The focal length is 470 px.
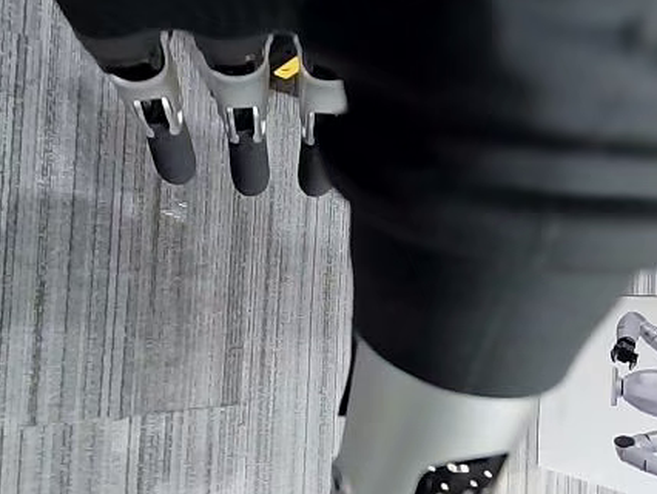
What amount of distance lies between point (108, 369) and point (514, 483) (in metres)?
0.972

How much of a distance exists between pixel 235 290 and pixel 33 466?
341mm

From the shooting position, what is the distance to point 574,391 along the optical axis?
1186 mm

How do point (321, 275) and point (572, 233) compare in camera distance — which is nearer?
point (572, 233)

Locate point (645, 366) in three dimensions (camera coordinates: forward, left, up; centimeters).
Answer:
(108.0, -72.7, -27.7)

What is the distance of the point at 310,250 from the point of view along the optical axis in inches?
31.04

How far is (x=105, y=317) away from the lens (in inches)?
22.91

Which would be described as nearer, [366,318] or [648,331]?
[366,318]

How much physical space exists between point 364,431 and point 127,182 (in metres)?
0.610

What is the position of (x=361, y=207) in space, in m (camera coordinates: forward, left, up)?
(0.076, -0.005, 0.006)

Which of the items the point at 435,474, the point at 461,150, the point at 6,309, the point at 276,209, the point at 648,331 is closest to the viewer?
the point at 461,150

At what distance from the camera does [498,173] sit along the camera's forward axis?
0.204ft

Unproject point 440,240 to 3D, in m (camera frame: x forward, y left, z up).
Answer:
(0.069, -0.016, 0.001)

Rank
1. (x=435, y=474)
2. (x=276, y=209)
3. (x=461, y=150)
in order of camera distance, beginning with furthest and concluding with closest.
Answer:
(x=276, y=209), (x=435, y=474), (x=461, y=150)

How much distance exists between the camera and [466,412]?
0.079 m

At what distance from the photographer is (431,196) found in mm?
67

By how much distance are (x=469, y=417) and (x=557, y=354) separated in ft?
0.058

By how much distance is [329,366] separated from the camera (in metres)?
0.791

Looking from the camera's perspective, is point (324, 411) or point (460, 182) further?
point (324, 411)

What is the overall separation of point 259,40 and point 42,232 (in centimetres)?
54.8

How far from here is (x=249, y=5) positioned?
75 millimetres

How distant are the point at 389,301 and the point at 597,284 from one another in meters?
0.031

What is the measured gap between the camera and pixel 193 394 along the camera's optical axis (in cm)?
64.4
